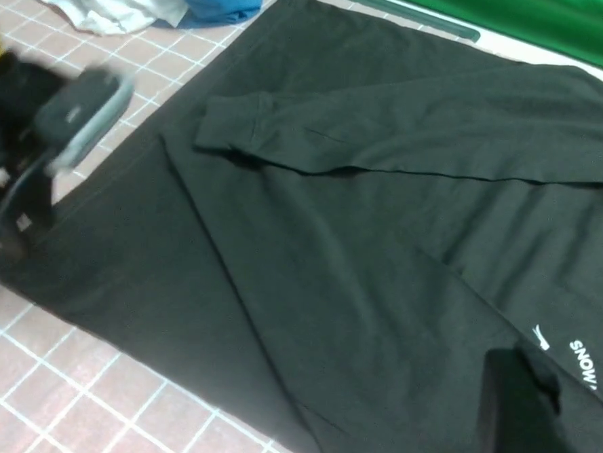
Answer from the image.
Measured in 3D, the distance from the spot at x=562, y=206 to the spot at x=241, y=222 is 12 inches.
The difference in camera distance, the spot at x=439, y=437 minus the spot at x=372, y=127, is -8 inches.
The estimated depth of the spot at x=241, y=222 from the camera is 23 inches.
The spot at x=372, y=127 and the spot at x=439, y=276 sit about 8 inches from each other.
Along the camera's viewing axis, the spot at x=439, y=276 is 21 inches out.
